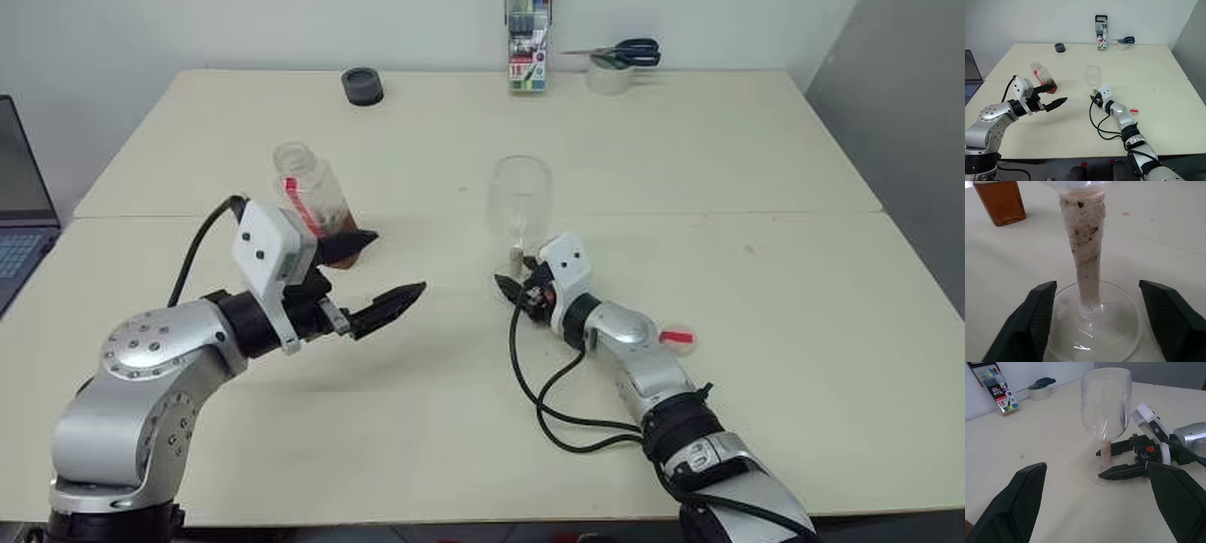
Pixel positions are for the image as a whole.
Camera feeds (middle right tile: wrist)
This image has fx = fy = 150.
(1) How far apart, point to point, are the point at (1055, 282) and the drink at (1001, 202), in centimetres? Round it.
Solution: 21
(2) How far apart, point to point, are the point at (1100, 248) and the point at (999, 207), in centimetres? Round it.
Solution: 23
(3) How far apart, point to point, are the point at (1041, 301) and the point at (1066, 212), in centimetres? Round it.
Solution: 4
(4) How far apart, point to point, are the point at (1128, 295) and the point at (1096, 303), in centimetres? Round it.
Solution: 3
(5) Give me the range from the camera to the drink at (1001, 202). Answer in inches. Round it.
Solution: 9
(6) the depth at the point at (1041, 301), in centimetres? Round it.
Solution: 7
